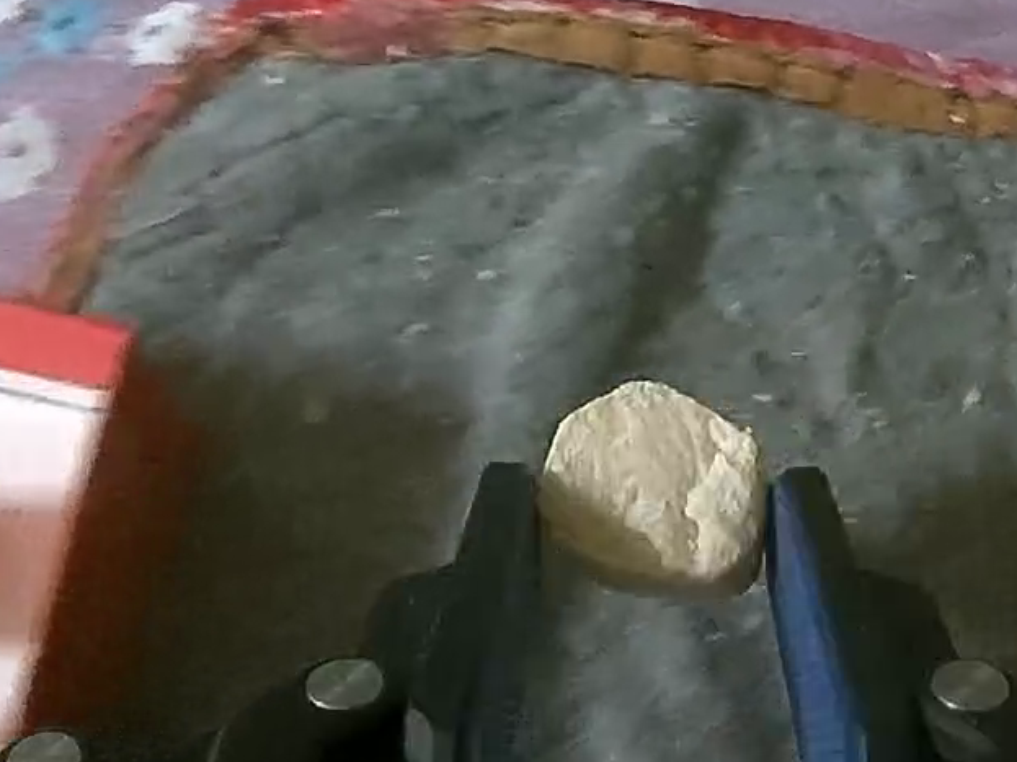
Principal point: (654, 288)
Relative to the camera, where is the pale fruit chunk? Axes are x right, y down, z forward; units are cm.
(0.0, 2.9, 11.5)
